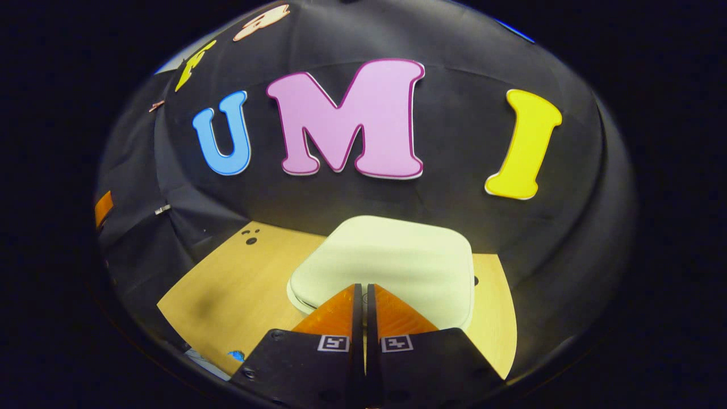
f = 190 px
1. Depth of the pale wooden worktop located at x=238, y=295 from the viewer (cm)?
39.7 cm
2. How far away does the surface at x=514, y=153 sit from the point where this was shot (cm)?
26.3 cm
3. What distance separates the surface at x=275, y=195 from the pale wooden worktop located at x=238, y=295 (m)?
0.391 m
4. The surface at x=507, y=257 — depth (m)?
0.469 m
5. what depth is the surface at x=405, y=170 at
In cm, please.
37.1 cm
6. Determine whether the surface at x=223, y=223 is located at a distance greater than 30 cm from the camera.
yes
